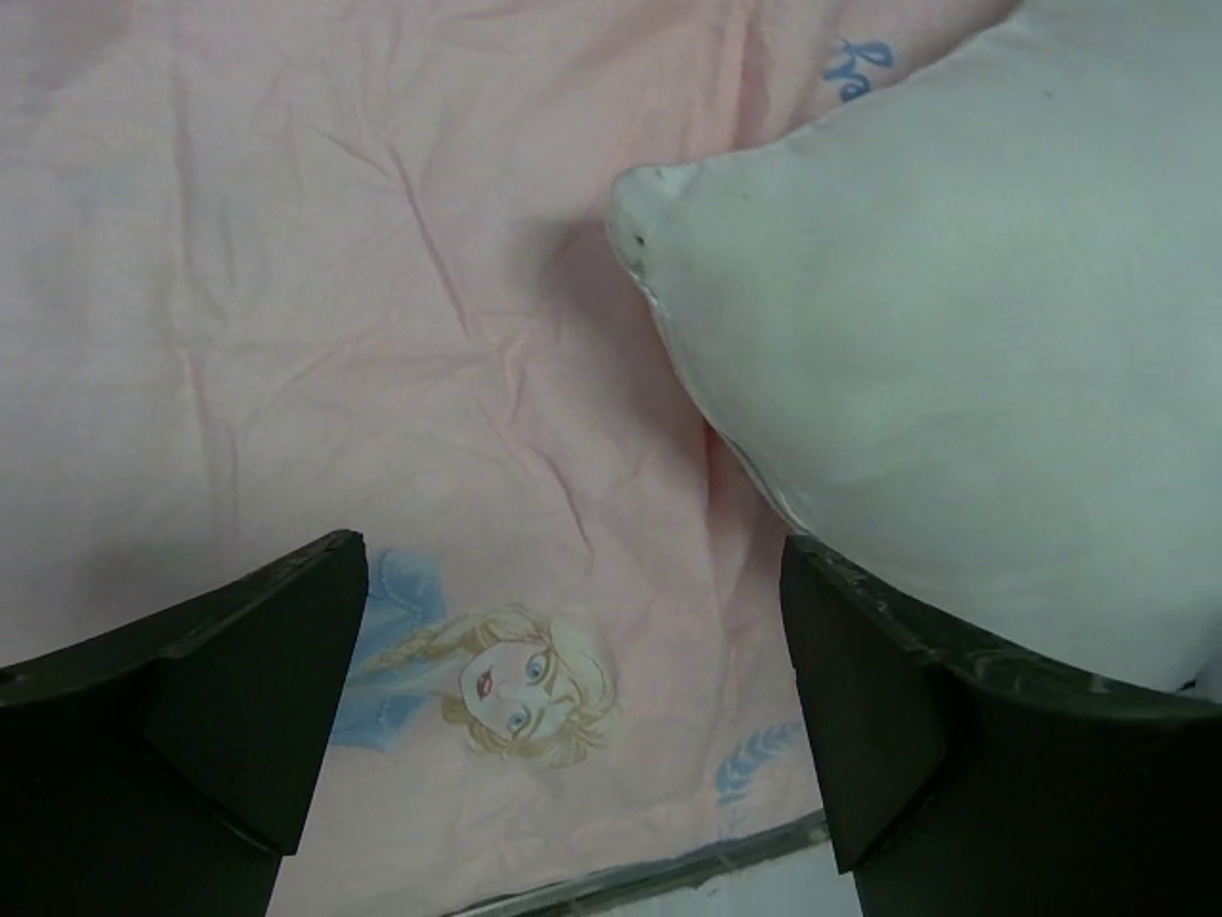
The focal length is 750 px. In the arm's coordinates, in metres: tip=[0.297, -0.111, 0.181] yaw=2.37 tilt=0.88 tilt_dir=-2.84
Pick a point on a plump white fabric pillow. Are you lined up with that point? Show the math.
Plump white fabric pillow: at (940, 304)
Spot straight below the gripper: (375, 457)
Offset right in the picture ≈ 0.146 m
Offset up in the picture ≈ 0.055 m
Picture right, in the arm's axes = (cos(yaw), sin(yaw)) = (cos(2.37), sin(2.37)) = (-0.717, 0.697)
Picture up, in the arm's axes = (-sin(yaw), cos(yaw)) = (-0.697, -0.717)
Move = offset right × picture right + offset up × picture up = 0.146 × (-0.717, 0.697) + 0.055 × (-0.697, -0.717) = (-0.143, 0.062) m
Target = tip + move = (0.297, -0.111) + (-0.143, 0.062) = (0.154, -0.049) m
Distance to move = √((-0.143)² + 0.062²) = 0.156 m
Lined up (within 0.02 m)? 0.156 ≥ 0.02, so no
